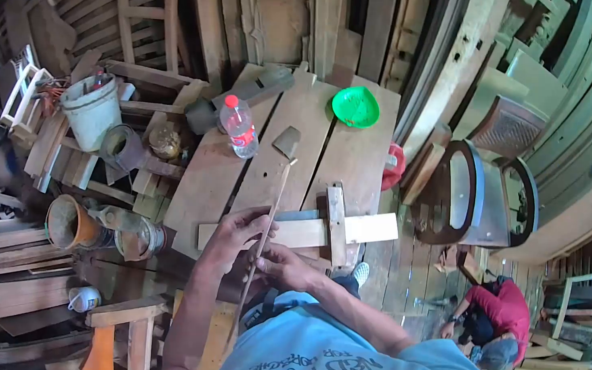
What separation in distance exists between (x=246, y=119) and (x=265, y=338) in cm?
55.6

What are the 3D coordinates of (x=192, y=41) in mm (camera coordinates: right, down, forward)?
(-551, -799, 1119)

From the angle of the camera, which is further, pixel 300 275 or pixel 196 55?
pixel 196 55

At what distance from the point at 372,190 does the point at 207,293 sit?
2.128 feet

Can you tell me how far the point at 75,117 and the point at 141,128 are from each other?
0.328 metres

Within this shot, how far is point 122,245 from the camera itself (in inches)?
43.10

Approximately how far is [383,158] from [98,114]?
1.131 metres

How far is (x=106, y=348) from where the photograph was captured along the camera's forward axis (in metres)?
0.522

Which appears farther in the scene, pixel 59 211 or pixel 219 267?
pixel 59 211

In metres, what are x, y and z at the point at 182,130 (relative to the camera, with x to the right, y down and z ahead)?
(-0.463, -0.229, 0.934)

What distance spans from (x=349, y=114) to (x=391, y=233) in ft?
1.500

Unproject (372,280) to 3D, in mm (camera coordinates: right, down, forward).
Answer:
(457, 557, 1341)

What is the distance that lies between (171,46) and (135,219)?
2.988ft

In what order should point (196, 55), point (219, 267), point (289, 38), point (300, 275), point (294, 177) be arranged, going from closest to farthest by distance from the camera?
point (219, 267), point (300, 275), point (294, 177), point (289, 38), point (196, 55)

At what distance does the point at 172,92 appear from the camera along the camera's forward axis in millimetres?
1273

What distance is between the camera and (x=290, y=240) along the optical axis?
76.3 centimetres

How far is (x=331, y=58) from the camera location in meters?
1.011

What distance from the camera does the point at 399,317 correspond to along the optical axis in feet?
4.121

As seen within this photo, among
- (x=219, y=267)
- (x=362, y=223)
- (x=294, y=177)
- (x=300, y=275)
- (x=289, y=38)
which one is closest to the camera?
(x=219, y=267)

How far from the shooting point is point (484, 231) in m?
1.027

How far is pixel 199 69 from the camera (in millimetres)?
1227

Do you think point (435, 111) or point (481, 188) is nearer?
point (481, 188)

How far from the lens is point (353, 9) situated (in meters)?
0.971
